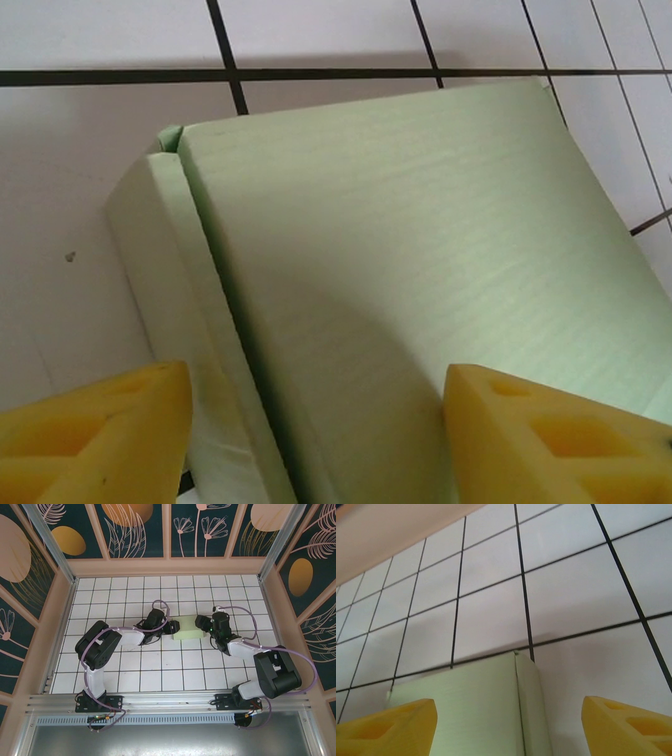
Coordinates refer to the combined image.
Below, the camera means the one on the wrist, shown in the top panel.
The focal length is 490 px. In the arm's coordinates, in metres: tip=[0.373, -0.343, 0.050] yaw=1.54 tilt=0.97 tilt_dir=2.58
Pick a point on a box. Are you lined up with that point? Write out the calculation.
Box: pixel (412, 255)
Going straight down, the gripper lands at: (317, 387)
Gap right in the picture ≈ 0.020 m
Gap up in the picture ≈ 0.027 m
Picture right, in the arm's axes = (cos(yaw), sin(yaw)) = (cos(1.54), sin(1.54)) = (0.031, 1.000)
Picture up, in the arm's axes = (-sin(yaw), cos(yaw)) = (-1.000, 0.031)
Move = gap right * picture right + gap up * picture up = 0.020 * (0.031, 1.000) + 0.027 * (-1.000, 0.031) = (-0.026, 0.021) m
Target = tip + move = (0.373, -0.343) + (-0.026, 0.021) = (0.347, -0.322) m
Length of the move = sqrt((-0.026)^2 + 0.021^2) = 0.033 m
Lined up (within 0.02 m)? 0.033 >= 0.02, so no
